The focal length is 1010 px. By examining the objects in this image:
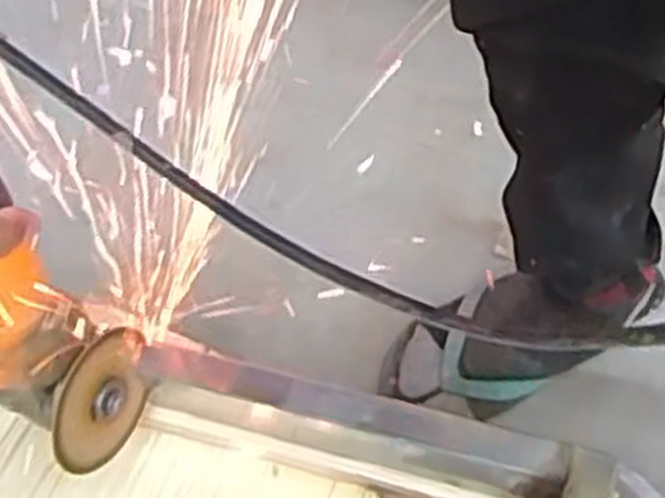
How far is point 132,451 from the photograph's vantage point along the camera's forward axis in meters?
0.71

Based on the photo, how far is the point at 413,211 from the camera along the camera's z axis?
1025 mm

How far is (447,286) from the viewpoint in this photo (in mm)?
1009

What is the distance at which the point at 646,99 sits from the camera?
611mm

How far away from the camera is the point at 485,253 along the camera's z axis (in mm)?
1011

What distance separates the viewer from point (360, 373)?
0.88m

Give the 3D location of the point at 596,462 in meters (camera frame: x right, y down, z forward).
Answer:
(0.151, 0.122, 0.566)

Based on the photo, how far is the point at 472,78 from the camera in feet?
3.45

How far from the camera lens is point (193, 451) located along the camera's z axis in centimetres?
70.1

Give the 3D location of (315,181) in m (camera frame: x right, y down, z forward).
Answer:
(-0.015, -0.069, 1.020)

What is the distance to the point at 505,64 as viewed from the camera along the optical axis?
0.63 metres

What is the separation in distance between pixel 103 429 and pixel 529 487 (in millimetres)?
263

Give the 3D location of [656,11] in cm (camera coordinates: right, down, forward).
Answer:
(18.7, -13.8, 55.9)
